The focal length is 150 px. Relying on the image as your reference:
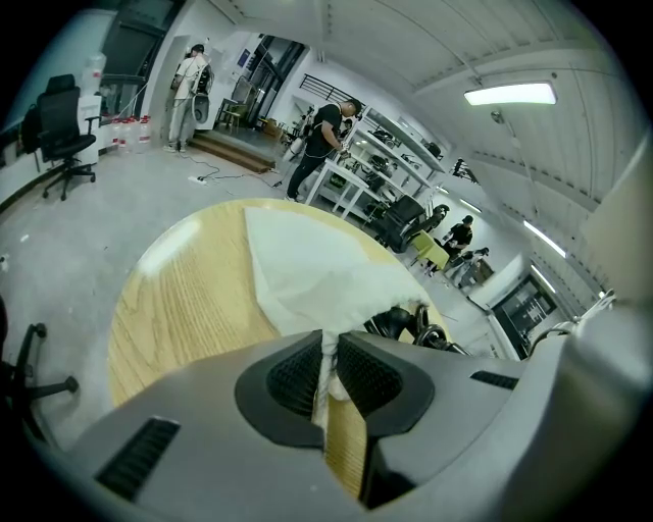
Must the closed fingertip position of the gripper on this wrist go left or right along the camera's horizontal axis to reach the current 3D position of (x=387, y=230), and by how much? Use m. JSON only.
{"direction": "right", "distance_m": 0.779}

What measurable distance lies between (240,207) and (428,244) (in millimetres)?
3275

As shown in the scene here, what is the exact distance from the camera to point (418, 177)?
258.9 centimetres

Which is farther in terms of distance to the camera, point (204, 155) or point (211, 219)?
point (204, 155)

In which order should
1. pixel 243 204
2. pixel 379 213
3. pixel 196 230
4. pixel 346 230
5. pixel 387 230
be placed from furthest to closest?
pixel 379 213 → pixel 387 230 → pixel 346 230 → pixel 243 204 → pixel 196 230

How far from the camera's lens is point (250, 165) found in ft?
7.721

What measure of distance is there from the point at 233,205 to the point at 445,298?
153.54 inches

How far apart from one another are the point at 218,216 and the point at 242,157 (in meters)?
3.143

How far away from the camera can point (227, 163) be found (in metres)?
2.117

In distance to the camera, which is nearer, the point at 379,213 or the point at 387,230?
the point at 387,230

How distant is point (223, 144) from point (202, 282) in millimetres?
3597

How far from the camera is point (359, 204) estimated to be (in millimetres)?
3520

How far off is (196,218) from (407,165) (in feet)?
10.468

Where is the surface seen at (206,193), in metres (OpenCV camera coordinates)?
(-1.299, -0.693, 1.344)

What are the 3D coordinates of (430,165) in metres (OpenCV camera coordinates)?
(2.192, -1.959, 2.644)

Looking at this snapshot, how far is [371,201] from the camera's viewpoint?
3296 mm

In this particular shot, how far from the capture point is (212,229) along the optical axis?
0.628 feet

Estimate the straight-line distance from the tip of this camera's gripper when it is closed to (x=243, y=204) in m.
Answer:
0.278

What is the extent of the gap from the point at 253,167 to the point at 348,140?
67.17 inches

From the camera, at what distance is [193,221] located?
18.0 centimetres

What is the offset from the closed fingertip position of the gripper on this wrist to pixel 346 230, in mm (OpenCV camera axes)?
(48, -130, 330)

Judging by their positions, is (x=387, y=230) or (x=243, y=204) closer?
(x=243, y=204)

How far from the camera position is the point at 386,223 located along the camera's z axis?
2007mm

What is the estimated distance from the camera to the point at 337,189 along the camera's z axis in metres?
3.405

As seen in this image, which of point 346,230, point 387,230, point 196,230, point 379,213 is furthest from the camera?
point 379,213

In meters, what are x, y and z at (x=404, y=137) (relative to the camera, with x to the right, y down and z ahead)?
(1.400, -2.182, 2.199)
